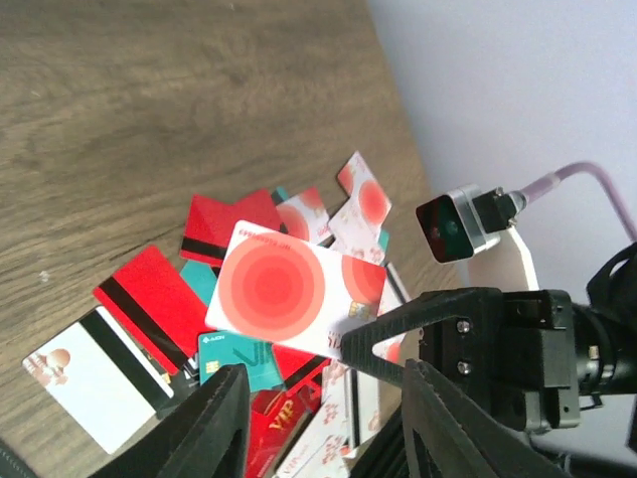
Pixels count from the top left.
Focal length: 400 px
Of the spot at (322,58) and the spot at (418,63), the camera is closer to the spot at (322,58).
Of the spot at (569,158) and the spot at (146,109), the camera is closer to the spot at (146,109).
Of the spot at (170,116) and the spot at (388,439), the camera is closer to the spot at (170,116).
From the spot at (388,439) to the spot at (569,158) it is 41cm.
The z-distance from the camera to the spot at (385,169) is 50cm.
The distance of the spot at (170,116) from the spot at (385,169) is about 28cm.
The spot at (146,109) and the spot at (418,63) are 40cm apart.
